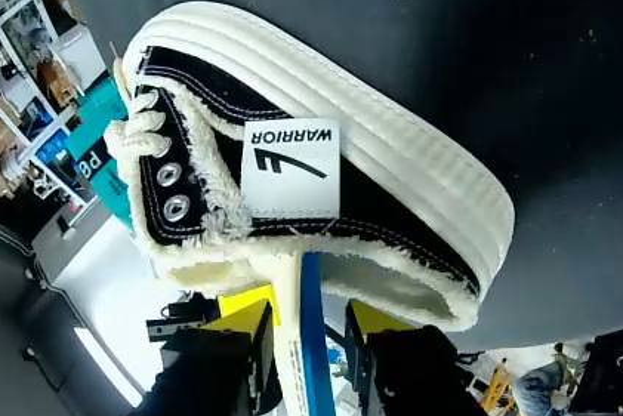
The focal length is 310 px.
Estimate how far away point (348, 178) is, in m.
0.099
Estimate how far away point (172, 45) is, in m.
0.138
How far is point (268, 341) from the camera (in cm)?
9.2
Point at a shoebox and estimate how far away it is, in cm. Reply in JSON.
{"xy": [102, 107], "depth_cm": 48.3}
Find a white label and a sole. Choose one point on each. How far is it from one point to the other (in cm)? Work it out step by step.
White label: pixel (290, 156), depth ~ 10.2 cm
Sole: pixel (441, 182), depth ~ 9.1 cm
Offset in the image plane ~ 4.8 cm
Depth offset = 10.2 - 9.1 = 1.1 cm
Straight-line distance = sqrt(offset in the image plane**2 + depth offset**2) = sqrt(4.8**2 + 1.1**2) = 4.9 cm
